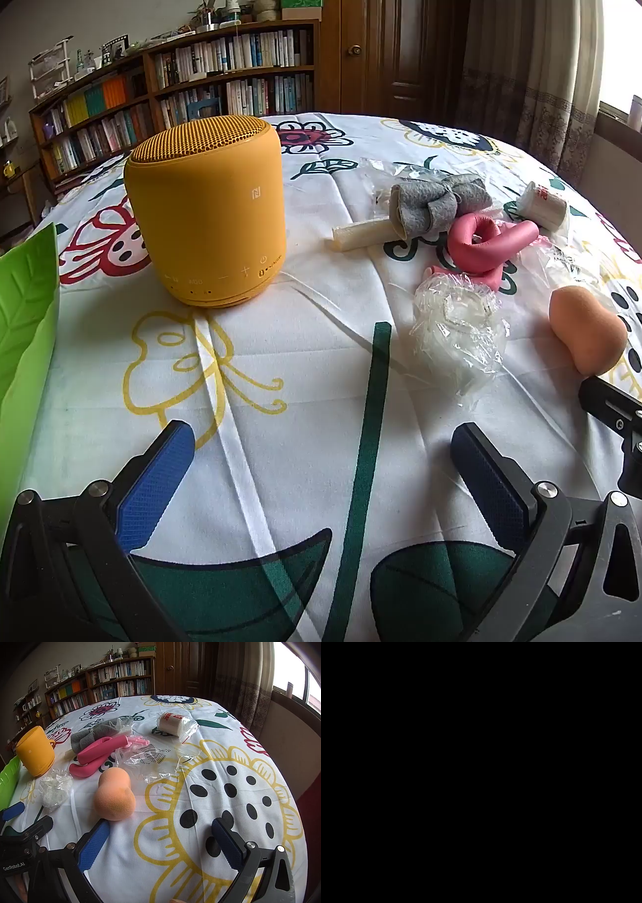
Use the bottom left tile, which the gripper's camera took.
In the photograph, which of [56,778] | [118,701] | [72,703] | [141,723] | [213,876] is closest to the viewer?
[213,876]

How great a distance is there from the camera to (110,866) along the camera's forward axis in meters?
0.085

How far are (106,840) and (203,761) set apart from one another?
151 millimetres

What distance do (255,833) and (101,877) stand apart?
158 millimetres

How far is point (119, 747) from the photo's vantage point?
14.9cm

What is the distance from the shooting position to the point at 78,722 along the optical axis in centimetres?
27.9

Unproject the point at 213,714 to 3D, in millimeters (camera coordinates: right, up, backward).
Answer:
(146, 193, -284)

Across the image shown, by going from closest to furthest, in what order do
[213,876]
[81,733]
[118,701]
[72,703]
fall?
1. [213,876]
2. [81,733]
3. [118,701]
4. [72,703]

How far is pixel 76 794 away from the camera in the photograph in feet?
0.427

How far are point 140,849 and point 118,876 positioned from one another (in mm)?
34

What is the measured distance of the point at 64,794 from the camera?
11.8cm

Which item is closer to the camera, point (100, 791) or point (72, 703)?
point (100, 791)

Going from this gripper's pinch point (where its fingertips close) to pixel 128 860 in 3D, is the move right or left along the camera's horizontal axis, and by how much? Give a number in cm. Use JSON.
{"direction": "left", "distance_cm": 2.9}

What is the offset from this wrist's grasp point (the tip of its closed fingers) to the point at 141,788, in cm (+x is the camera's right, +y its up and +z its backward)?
(-2.3, 3.1, -0.7)

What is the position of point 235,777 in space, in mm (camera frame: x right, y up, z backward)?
(99, 8, -144)

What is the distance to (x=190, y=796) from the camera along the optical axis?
0.129 metres

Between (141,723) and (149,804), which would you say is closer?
(149,804)

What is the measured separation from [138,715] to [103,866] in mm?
297

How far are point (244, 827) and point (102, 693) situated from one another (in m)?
1.776

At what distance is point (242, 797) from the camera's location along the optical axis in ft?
0.410

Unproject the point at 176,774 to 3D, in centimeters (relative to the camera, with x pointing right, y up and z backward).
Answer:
(1.8, 1.1, -14.8)

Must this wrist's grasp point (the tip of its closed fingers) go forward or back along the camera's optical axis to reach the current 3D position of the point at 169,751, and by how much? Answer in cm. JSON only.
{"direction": "forward", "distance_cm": 3.7}

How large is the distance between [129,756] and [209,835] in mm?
123

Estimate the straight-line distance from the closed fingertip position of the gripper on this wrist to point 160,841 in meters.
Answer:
0.032

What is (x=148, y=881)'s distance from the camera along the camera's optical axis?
7.8cm

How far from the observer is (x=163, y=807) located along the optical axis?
4.79 inches

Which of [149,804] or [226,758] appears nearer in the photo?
[149,804]
